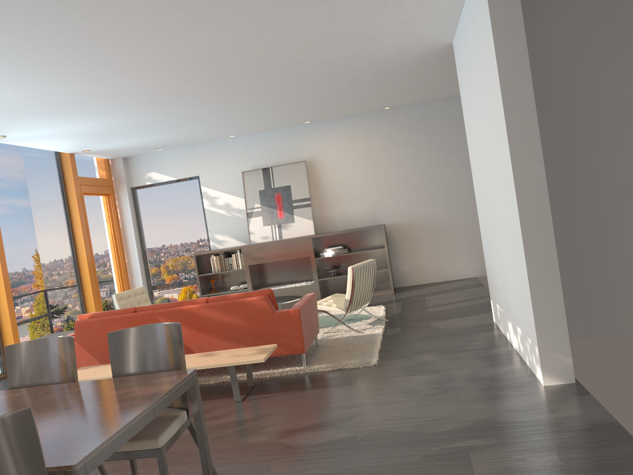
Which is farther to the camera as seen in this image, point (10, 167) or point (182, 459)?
point (10, 167)

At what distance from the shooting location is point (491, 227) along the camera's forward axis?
530 cm

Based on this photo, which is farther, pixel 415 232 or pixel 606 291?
pixel 415 232

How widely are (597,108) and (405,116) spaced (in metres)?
5.02

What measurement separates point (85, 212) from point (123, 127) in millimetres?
2281

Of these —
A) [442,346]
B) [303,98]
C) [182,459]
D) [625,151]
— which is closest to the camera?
[182,459]

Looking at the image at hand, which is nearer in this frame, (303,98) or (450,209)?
(303,98)

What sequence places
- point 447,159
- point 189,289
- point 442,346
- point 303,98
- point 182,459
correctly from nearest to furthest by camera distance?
point 182,459
point 442,346
point 303,98
point 447,159
point 189,289

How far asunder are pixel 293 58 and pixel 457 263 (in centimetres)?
528

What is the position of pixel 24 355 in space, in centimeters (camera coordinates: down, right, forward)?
(78, -184, 345)

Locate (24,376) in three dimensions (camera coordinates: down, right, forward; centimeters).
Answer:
(90, -183, 344)

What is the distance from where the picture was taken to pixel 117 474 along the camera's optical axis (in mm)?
3589

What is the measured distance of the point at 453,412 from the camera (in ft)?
12.3

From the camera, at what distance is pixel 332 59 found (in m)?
6.03

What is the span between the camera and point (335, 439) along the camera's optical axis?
3.60 meters

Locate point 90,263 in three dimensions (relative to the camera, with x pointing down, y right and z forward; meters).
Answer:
(0.51, -3.81, 9.25)

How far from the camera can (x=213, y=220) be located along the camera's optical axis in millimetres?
10287

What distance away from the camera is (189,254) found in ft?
34.4

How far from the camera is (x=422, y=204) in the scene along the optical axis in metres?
9.67

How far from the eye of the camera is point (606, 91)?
477 cm

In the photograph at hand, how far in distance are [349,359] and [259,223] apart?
4.85 meters

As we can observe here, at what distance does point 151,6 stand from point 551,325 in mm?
3684

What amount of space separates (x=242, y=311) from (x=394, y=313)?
9.53 ft
